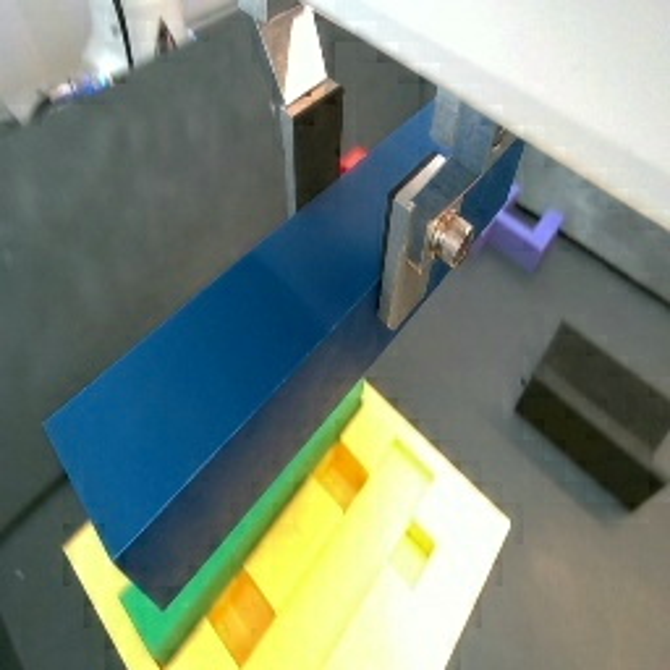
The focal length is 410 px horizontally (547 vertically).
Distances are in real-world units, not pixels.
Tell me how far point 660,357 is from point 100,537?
0.558m

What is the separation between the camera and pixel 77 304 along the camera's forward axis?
0.362 metres

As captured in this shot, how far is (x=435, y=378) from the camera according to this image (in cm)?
43.0

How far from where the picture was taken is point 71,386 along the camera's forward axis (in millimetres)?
359

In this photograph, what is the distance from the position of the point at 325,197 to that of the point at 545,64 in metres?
0.110

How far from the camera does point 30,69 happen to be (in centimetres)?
73.5

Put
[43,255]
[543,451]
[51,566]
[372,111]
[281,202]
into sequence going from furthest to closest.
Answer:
[372,111] → [281,202] → [543,451] → [43,255] → [51,566]

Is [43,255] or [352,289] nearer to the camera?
[352,289]

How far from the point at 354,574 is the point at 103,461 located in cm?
22.0

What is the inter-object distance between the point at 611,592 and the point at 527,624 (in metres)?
0.078

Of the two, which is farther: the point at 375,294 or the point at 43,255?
the point at 43,255

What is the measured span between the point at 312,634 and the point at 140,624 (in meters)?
0.107

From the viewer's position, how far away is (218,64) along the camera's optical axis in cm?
43.8

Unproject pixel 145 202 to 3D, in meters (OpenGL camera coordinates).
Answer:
(-0.176, 0.098, -0.396)

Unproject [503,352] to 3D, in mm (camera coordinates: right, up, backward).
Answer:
(195, -12, -450)

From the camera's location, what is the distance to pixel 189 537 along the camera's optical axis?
0.119 metres

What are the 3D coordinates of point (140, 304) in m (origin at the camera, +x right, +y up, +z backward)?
(-0.180, 0.024, -0.393)

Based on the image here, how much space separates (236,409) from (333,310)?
0.041m

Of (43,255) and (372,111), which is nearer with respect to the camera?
(43,255)

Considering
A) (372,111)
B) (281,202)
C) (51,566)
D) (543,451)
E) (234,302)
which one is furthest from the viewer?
(372,111)

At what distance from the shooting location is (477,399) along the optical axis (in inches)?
16.53

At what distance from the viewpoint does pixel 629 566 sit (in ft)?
1.135

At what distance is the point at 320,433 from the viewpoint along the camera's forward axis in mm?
302
